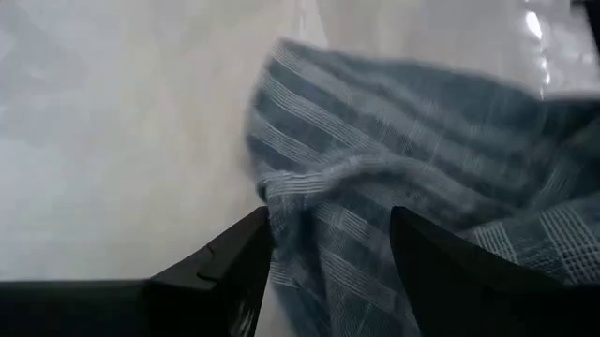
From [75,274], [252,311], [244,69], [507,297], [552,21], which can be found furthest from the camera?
[552,21]

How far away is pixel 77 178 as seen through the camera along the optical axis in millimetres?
142

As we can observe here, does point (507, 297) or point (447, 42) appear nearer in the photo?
point (507, 297)

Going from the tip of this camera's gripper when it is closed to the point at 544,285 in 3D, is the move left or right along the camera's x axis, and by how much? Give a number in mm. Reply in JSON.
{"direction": "right", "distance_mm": 35}

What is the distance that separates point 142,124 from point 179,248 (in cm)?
6.9

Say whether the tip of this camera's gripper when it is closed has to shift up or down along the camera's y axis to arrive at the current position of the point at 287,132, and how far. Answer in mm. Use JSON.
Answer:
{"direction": "up", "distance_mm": 39}

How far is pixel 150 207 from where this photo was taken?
14.2cm

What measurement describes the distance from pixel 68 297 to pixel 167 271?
28mm

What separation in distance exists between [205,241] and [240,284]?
3.07 inches

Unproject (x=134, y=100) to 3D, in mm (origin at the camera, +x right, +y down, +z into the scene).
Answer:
(-89, -37, 163)

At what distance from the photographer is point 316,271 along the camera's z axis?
0.457 feet

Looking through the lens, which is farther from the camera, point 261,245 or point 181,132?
point 181,132

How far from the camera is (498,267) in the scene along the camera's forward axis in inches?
2.51

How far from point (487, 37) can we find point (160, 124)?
250mm

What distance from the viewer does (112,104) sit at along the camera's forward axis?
0.525 feet

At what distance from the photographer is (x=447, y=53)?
22.4cm

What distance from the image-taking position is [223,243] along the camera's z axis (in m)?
0.075

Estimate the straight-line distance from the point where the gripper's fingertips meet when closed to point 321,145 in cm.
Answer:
6.4

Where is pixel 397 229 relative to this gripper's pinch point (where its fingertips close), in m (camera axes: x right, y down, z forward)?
(0.021, 0.001, -0.012)

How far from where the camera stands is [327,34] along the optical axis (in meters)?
0.208

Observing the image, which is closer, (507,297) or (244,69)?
(507,297)

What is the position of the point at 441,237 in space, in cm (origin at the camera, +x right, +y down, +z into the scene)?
(3.7, 1.8, 8.0)

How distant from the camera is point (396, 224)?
99mm

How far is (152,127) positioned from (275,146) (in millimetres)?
65

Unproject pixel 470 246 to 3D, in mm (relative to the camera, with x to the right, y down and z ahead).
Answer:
(42, 19, 74)

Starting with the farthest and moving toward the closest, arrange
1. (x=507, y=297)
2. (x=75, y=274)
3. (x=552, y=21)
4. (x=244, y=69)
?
(x=552, y=21) > (x=244, y=69) > (x=75, y=274) > (x=507, y=297)

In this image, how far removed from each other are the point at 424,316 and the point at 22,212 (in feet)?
0.543
